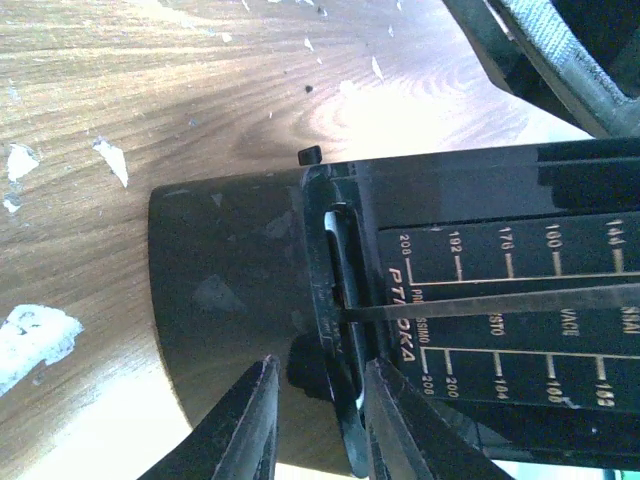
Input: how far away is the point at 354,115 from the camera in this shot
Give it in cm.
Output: about 21.5 cm
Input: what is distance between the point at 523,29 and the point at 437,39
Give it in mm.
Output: about 210 mm
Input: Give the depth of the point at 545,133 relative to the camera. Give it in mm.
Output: about 516 mm
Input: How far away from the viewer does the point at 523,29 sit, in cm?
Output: about 11.4 cm
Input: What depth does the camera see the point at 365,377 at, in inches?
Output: about 3.6 in
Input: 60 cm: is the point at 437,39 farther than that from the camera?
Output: nope
